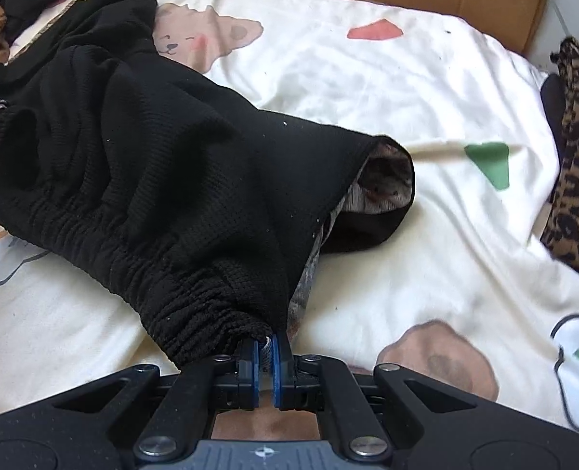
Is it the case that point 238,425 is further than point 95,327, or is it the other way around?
point 95,327

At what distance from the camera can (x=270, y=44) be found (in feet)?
1.14

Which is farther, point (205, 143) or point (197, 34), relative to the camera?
point (197, 34)

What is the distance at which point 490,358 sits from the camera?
18.2 centimetres

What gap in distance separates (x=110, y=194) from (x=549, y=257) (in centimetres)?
28.5

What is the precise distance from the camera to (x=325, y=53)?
338 mm

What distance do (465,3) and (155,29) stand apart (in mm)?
426

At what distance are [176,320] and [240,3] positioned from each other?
0.45 m

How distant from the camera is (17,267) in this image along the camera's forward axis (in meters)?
0.20

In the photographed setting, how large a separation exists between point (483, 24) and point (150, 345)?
55.7cm

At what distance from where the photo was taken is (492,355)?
0.18 meters

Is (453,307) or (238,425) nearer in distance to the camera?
(238,425)

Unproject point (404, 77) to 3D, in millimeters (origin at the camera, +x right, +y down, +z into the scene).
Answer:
(115, -157, 319)

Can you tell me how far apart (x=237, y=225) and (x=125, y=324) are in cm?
9.7

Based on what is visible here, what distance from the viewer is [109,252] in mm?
151

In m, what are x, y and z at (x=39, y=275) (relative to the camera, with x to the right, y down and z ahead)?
(-0.171, 0.025, 0.201)

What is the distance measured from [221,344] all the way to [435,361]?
127 millimetres

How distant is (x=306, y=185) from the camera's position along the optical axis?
16.7cm

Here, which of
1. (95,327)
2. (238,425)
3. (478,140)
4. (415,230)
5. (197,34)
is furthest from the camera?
(197,34)

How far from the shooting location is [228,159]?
15.9 cm

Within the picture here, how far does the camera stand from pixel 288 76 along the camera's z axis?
0.31m

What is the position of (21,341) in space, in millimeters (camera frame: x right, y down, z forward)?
(-172, 67, 175)

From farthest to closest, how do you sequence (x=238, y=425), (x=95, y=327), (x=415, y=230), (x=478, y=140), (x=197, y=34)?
(x=197, y=34)
(x=478, y=140)
(x=415, y=230)
(x=95, y=327)
(x=238, y=425)
